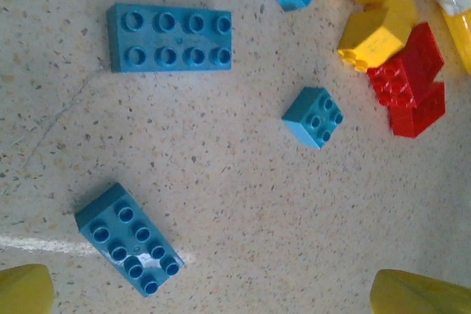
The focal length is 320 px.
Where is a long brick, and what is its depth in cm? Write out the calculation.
Position in the image: (170, 37)
Endpoints: (108, 38), (232, 38)
Size in the image = 232 − 108 = 124 px
Actual size ≈ 6.6 cm
Distance = focal length × actual size / size in the image = 320 × 6.6 / 124 = 17.0 cm
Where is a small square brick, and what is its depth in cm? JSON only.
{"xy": [313, 118], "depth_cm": 21.7}
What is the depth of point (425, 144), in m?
0.333
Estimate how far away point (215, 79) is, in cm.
20.2
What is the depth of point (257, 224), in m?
0.249
